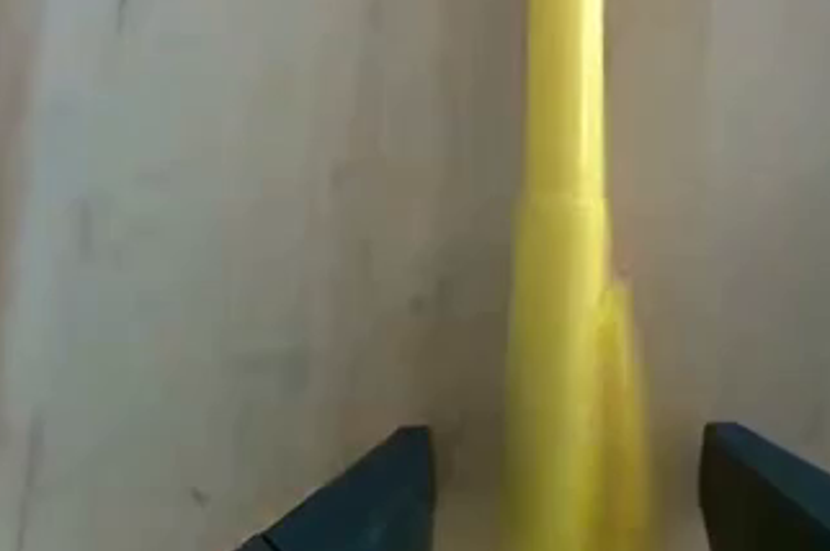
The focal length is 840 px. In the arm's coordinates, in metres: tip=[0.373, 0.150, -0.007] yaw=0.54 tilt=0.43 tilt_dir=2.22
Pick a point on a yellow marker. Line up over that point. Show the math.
Yellow marker: at (576, 472)
Where the gripper would land: (588, 472)
Error right in the image ≈ -0.002 m
Error up in the image ≈ 0.001 m
Image right, in the arm's axes = (cos(yaw), sin(yaw)) = (cos(0.54), sin(0.54)) = (0.858, 0.514)
Image up, in the arm's axes = (-sin(yaw), cos(yaw)) = (-0.514, 0.858)
Move = error right · image right + error up · image up = -0.002 · (0.858, 0.514) + 0.001 · (-0.514, 0.858) = (-0.002, 0.000) m
Goal = tip + move = (0.373, 0.150) + (-0.002, 0.000) = (0.371, 0.150) m
Length of the move = √((-0.002)² + 0.000²) = 0.002 m
Lined up before moving (within 0.02 m)? 0.002 < 0.02, so yes
